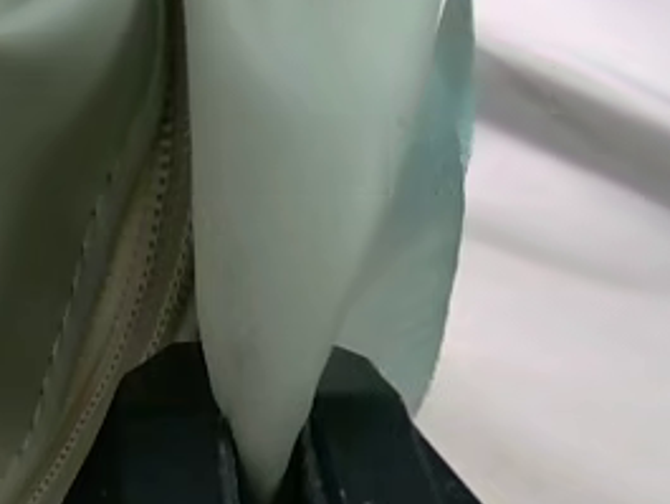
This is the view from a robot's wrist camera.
Prompt: which is nearer, point (663, 138) or point (618, 340)
Response: Pretty sure it's point (618, 340).

Prompt: What distance separates point (74, 94) from the camera?
Response: About 82 millimeters from the camera.

Prompt: Quick one: depth of point (284, 100)?
Response: It's about 78 millimeters away.

Prompt: From this vantage point, how far off is point (292, 216)?
Response: It's roughly 75 millimeters from the lens.

Prompt: Point (125, 317) is how far from the camera?
Response: 92 millimeters.

Prompt: how far away is point (539, 138) from the camera in this shot
Response: It's about 418 millimeters away.

Prompt: What's the length of the vector from point (125, 317) to point (74, 94)?
Response: approx 22 millimeters

Prompt: what is distance between point (663, 138) and point (284, 100)
Response: I'd say 405 millimeters.

